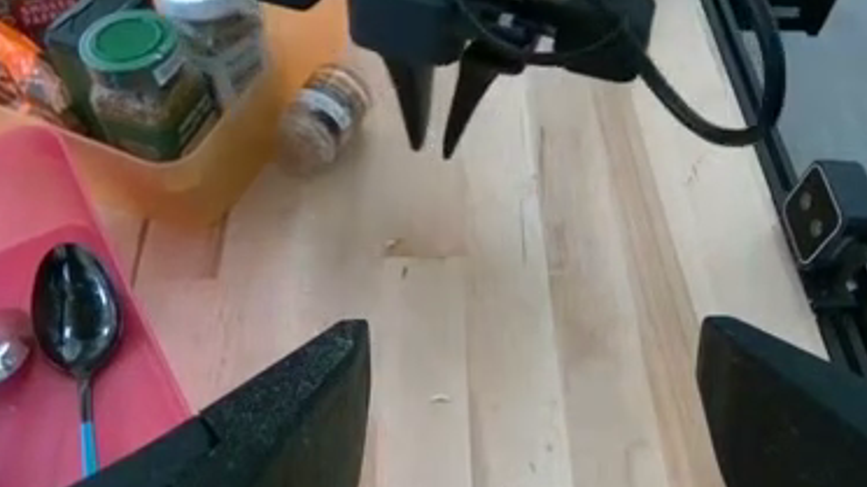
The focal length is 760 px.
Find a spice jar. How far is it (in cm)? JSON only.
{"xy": [150, 92], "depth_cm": 36.8}
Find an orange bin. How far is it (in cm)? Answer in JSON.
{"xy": [180, 189], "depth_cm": 38.8}
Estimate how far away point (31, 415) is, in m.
0.352
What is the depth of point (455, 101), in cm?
37.9
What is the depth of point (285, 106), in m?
0.438
